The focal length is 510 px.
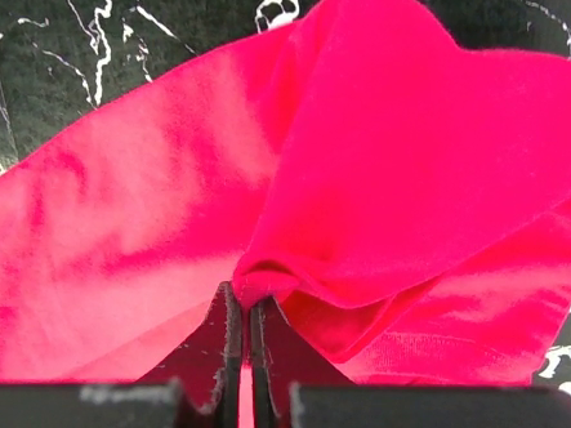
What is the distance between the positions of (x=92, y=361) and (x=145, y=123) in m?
0.111

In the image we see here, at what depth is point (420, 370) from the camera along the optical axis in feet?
0.709

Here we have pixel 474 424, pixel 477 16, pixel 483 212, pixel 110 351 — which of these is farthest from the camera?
pixel 110 351

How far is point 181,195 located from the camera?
20.7cm

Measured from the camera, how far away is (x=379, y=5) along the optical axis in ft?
0.563

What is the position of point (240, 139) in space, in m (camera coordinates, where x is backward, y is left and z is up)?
(-0.200, 0.018, 0.029)

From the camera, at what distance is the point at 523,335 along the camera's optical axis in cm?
21.1

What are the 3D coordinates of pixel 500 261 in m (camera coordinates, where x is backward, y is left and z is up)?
(-0.197, -0.082, -0.018)

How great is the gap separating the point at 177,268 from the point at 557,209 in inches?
5.83

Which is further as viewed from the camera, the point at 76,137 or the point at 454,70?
the point at 76,137

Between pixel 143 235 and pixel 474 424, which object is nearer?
pixel 474 424

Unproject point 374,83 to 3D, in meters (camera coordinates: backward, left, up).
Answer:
(-0.169, -0.029, 0.043)

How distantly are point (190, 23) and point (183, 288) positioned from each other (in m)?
0.108

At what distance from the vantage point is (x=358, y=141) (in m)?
0.165

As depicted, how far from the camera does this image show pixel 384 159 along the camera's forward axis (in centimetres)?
16.4

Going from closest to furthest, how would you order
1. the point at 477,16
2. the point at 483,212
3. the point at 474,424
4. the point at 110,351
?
the point at 474,424 < the point at 483,212 < the point at 477,16 < the point at 110,351

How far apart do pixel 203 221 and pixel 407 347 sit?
101mm

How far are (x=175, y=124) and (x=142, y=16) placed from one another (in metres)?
0.045

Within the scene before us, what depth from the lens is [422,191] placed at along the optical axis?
0.533 feet

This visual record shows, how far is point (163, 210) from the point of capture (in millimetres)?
208

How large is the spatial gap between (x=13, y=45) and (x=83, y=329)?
0.413 feet

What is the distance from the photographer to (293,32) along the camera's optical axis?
189 mm

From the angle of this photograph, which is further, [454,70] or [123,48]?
[123,48]
